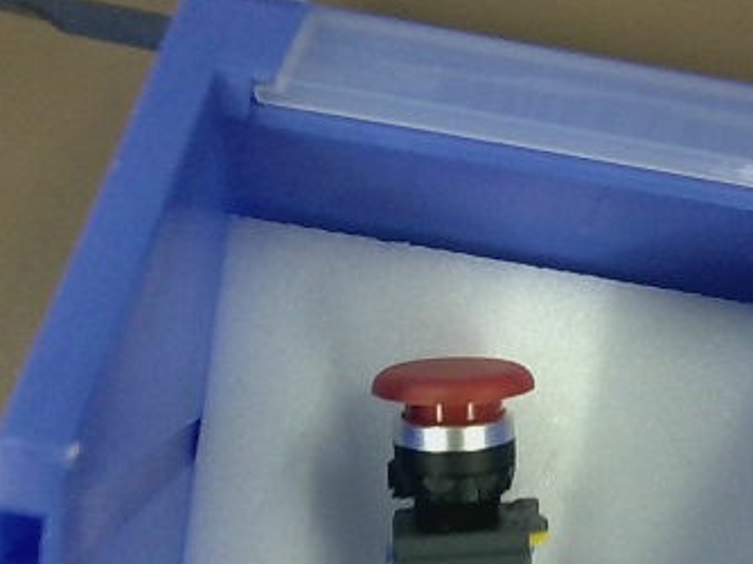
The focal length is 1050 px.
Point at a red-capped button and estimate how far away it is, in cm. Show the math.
Location: (445, 391)
Opposite edges: (373, 391), (528, 391)
Apparent size = 528 - 373 = 155 px
Real size ≈ 3.7 cm
Depth = focal length × real size / apparent size = 1050 × 3.7 / 155 = 25.1 cm
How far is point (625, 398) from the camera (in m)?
0.280
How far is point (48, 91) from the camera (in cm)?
28.4
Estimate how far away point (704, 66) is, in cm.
29.8
